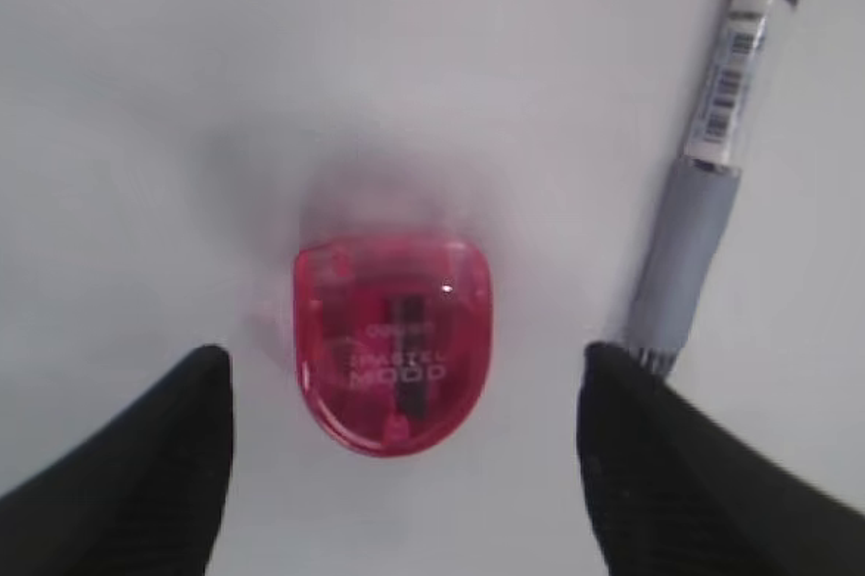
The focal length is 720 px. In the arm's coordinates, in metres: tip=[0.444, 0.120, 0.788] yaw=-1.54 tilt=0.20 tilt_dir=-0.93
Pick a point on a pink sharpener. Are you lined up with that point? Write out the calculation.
Pink sharpener: pixel (394, 345)
Where the gripper would land: (396, 364)
Offset right in the image ≈ -0.001 m
Offset up in the image ≈ 0.004 m
Image right, in the arm's axes = (cos(yaw), sin(yaw)) = (cos(-1.54), sin(-1.54)) = (0.031, -1.000)
Image up, in the arm's axes = (-sin(yaw), cos(yaw)) = (1.000, 0.031)
Move = offset right × image right + offset up × image up = -0.001 × (0.031, -1.000) + 0.004 × (1.000, 0.031) = (0.004, 0.001) m
New position = tip + move = (0.444, 0.120) + (0.004, 0.001) = (0.448, 0.121) m
Distance to move = √(0.004² + 0.001²) = 0.004 m
Lined up (within 0.02 m)? 0.004 < 0.02, so yes
